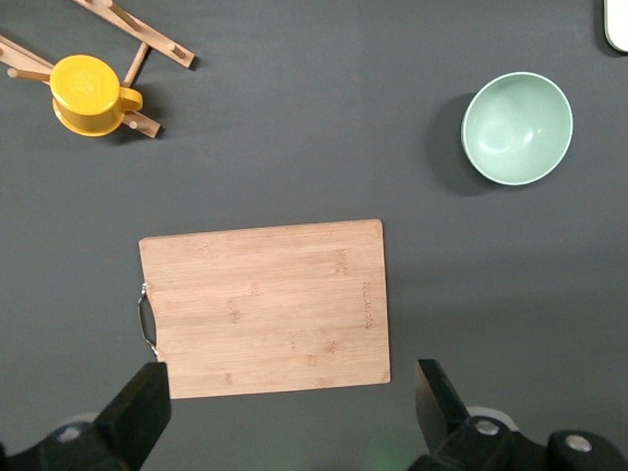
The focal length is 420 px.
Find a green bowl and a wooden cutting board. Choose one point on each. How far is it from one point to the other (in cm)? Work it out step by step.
Green bowl: at (517, 122), depth ≈ 55.1 cm
Wooden cutting board: at (269, 310), depth ≈ 59.0 cm
Gap across the image ≈ 41.5 cm
Depth gap = 59.0 - 55.1 = 3.9 cm
Straight-line distance = √(gap across the image² + depth gap²) = √(41.5² + 3.9²) = 41.7 cm
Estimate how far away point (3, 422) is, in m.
0.629
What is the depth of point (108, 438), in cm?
11.2
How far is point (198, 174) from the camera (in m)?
0.570
